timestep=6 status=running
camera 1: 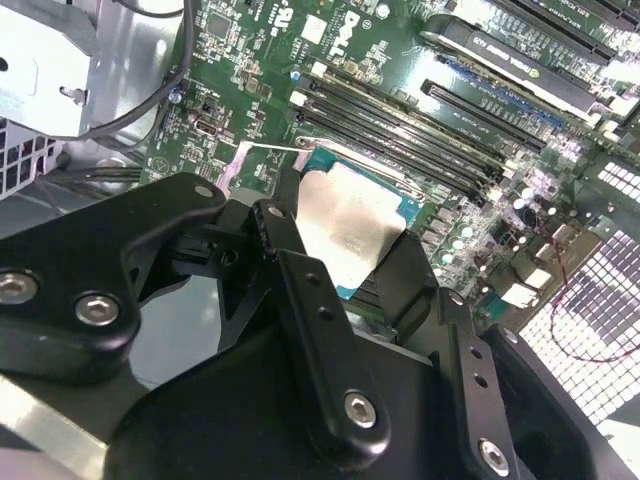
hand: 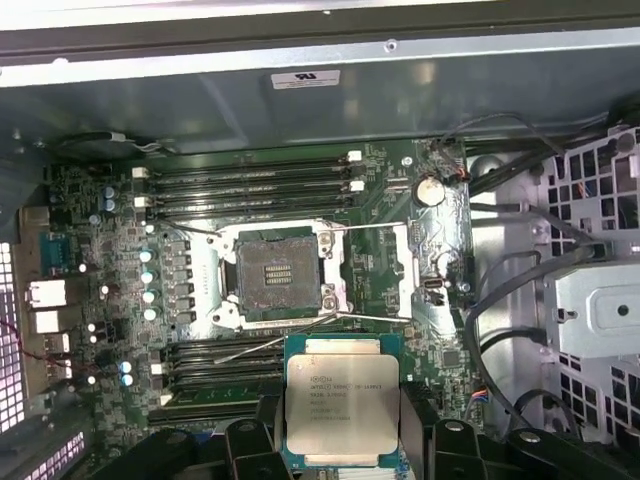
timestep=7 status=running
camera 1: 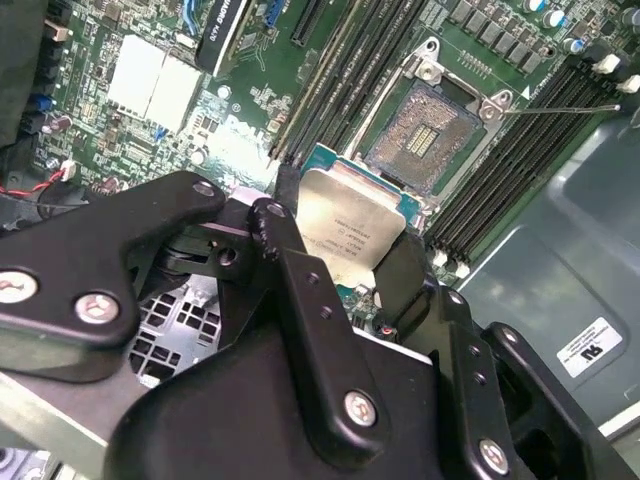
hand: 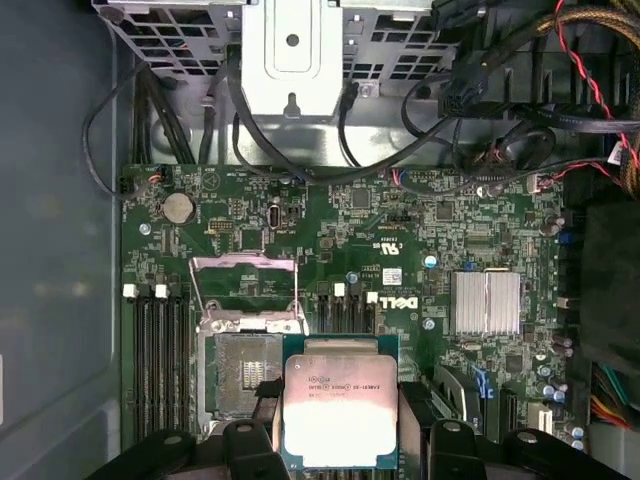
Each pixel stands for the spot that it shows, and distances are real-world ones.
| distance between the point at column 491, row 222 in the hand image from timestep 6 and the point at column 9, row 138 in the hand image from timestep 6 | 31.9 centimetres |
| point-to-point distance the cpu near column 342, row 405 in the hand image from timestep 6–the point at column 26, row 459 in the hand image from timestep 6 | 20.5 centimetres |
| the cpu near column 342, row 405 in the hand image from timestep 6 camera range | 14.5 centimetres |
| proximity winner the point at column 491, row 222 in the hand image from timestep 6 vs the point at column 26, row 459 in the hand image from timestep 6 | the point at column 26, row 459 in the hand image from timestep 6 |
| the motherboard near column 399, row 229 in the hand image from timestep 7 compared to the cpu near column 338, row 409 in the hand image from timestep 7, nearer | the cpu |
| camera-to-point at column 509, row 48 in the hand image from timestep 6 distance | 14.3 centimetres |
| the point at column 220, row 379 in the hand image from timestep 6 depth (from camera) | 28.6 centimetres |
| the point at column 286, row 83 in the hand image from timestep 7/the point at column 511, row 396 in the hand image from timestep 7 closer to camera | the point at column 286, row 83 in the hand image from timestep 7 |
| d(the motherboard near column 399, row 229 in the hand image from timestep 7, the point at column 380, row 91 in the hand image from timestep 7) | 10.3 centimetres |
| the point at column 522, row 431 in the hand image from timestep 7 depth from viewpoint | 10.2 centimetres |
